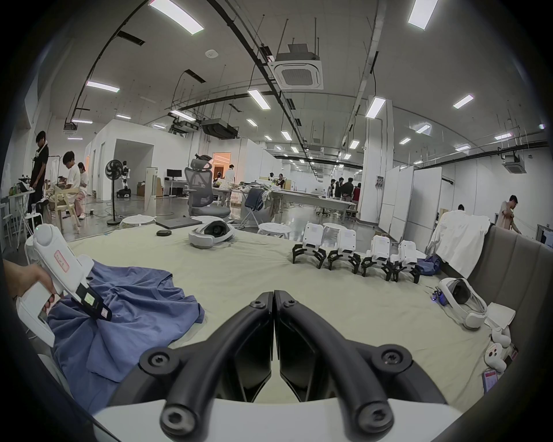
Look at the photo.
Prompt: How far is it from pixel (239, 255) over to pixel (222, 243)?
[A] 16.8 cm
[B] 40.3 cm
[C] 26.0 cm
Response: [A]

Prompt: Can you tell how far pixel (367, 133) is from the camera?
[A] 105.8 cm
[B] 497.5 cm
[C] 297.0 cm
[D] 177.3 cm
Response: [B]

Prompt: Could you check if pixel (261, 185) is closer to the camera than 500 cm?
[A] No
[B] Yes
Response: [B]

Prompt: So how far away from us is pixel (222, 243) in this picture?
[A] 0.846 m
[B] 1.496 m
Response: [A]

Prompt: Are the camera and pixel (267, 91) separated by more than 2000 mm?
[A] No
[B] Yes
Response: [B]

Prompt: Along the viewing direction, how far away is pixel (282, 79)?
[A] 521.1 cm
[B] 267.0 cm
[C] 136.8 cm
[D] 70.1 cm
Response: [B]

